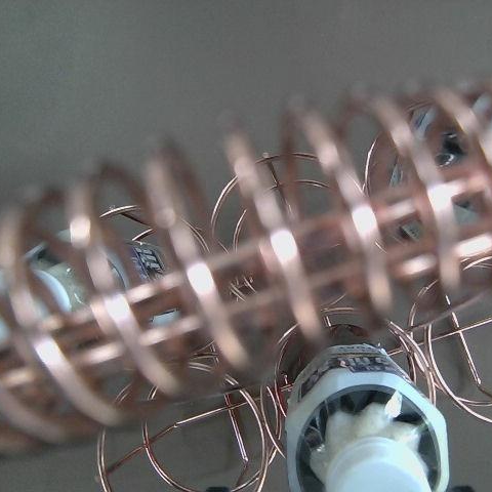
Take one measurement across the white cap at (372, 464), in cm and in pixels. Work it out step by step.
Real span ~ 2.9 cm
Edge pixels: (330, 464), (422, 464)
Span in pixels = 422 - 330 = 92 px
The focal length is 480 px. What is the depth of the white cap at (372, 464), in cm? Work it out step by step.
Distance = focal length * real span / span in pixels = 480 * 2.9 / 92 = 15.1 cm
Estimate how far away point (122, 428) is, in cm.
33.8
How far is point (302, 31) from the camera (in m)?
0.385
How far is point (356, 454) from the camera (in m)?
0.149
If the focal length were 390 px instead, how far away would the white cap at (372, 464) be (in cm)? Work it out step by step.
Distance = focal length * real span / span in pixels = 390 * 2.9 / 92 = 12.3 cm
